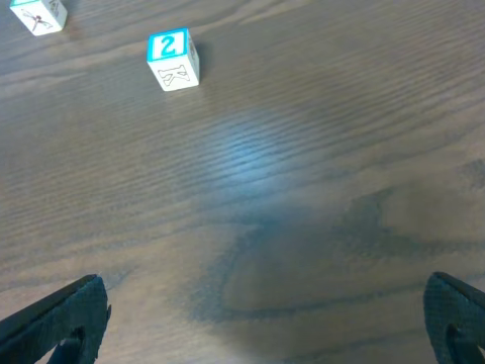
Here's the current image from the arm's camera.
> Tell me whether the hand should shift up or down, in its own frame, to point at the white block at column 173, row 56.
up
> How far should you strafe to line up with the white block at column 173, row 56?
6.1 centimeters left
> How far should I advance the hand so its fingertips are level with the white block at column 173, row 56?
16.9 centimeters
